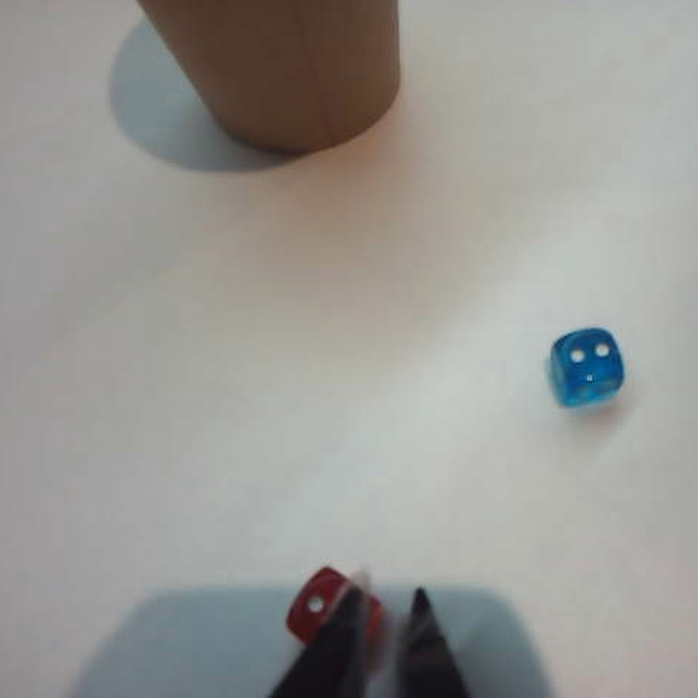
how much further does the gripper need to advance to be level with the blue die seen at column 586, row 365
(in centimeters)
4.2 cm

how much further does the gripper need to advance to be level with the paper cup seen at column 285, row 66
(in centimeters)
8.6 cm

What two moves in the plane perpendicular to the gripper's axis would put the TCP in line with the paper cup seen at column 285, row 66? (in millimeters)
left 26 mm, up 64 mm

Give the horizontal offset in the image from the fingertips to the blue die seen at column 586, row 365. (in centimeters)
right 3.5 cm

